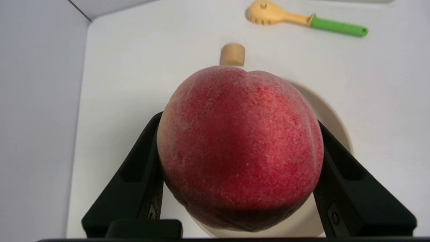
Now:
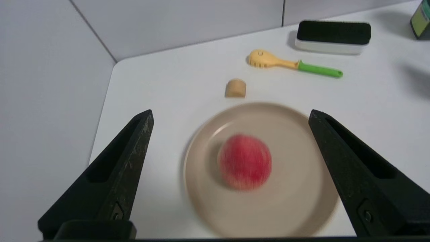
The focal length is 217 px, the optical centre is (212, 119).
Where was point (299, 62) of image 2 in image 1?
[313, 16]
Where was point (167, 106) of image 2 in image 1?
[153, 78]
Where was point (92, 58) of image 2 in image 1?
[57, 20]
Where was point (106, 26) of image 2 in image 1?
out of view
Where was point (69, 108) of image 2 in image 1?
[37, 89]
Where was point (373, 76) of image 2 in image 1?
[408, 33]
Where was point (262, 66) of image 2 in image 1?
[265, 22]
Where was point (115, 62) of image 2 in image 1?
[88, 21]
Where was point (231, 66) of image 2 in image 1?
[228, 23]
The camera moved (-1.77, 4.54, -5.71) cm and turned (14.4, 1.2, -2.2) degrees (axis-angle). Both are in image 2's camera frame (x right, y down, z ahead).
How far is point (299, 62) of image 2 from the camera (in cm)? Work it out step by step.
Same point in image 1: (313, 16)
Lens distortion: small
Corrected for the turn = (313, 16) rotated by (-14.4, -1.2, 2.2) degrees = (303, 81)
Disparity in y = 81 − 62 = 19 px
Pixels from centre = 81 − 119 = -38 px
Depth = (focal length × move down − pixels from centre × move ahead) / disparity = (217 × 4.54 − (-38) × (-5.71)) / 19 = (985.18 − 216.98) / 19 = 768.2 / 19 = 40.4 cm
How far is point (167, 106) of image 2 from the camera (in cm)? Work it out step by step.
Same point in image 1: (153, 78)
Lens distortion: small
Corrected for the turn = (153, 78) rotated by (-14.4, -1.2, 2.2) degrees = (150, 131)
Disparity in y = 131 − 106 = 25 px
Pixels from centre = 131 − 119 = 12 px
Depth = (focal length × move down − pixels from centre × move ahead) / disparity = (217 × 4.54 − 12 × (-5.71)) / 25 = (985.18 − (-68.52)) / 25 = 1053.7 / 25 = 42.1 cm
